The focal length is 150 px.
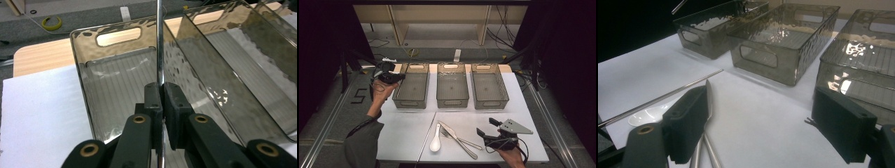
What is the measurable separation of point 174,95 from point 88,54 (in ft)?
0.799

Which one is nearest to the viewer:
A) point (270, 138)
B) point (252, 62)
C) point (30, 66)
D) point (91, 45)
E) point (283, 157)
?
point (283, 157)

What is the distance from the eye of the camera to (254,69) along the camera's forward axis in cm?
32.8

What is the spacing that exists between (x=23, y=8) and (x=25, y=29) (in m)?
0.270

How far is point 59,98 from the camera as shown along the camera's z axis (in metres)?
0.253

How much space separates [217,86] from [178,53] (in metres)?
0.091

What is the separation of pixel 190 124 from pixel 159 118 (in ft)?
0.048

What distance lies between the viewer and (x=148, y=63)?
308mm

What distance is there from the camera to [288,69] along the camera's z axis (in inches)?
11.24

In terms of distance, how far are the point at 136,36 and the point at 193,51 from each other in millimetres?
114

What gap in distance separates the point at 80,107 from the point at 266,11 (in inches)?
16.64

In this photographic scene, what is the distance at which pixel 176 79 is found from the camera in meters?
0.275

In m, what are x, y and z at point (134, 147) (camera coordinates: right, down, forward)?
(-0.005, 0.022, 0.052)

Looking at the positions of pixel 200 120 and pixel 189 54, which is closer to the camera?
pixel 200 120

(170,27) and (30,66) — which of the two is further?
(170,27)

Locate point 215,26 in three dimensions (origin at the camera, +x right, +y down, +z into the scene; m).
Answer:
(0.161, -0.138, 0.367)

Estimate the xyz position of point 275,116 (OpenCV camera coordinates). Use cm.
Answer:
(23.2, 5.9, 27.7)

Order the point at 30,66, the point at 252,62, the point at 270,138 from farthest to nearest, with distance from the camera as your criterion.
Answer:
the point at 252,62 > the point at 30,66 > the point at 270,138

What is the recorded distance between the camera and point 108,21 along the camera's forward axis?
53.36 inches

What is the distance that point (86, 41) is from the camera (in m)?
0.256

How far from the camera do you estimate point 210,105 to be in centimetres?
20.6

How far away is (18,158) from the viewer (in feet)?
0.668

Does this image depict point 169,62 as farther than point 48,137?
Yes
